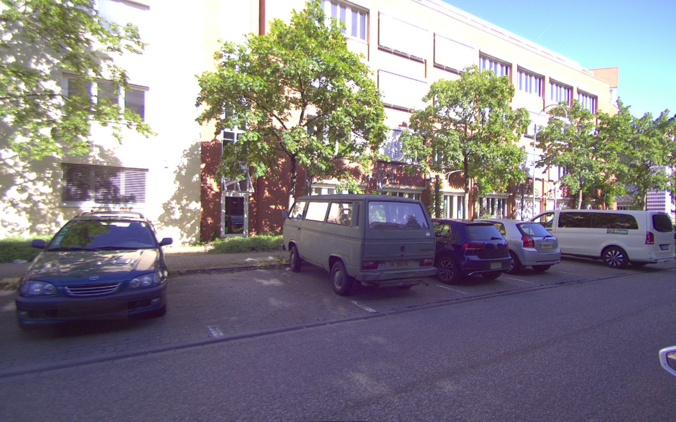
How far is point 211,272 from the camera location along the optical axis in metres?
8.12

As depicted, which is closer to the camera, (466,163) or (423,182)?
(466,163)

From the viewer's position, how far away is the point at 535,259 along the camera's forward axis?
9215mm

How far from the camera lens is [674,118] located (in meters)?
28.1

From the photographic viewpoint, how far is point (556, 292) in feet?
23.8

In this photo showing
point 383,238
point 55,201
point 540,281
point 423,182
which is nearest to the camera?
point 383,238

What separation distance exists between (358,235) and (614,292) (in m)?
5.73

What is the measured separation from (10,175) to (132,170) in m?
4.90

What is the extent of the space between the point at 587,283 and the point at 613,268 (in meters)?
3.48

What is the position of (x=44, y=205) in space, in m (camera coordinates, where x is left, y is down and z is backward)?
(11.21, -0.30, -13.11)

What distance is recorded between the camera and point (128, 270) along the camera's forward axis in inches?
180

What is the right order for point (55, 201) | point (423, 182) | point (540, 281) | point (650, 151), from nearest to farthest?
1. point (540, 281)
2. point (55, 201)
3. point (423, 182)
4. point (650, 151)

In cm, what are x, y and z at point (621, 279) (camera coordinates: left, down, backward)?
(-715, 162, -884)

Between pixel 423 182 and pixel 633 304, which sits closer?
pixel 633 304

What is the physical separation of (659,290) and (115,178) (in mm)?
17892

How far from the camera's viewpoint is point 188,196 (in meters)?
15.7

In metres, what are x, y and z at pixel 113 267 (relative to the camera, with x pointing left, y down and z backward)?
(3.00, 0.68, -4.57)

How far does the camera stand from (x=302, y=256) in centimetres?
825

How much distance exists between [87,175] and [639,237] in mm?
19825

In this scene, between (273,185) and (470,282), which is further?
(273,185)

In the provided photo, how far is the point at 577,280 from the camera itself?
8.63 meters

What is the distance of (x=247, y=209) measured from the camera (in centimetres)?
1780

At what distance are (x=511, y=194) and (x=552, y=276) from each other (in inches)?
815
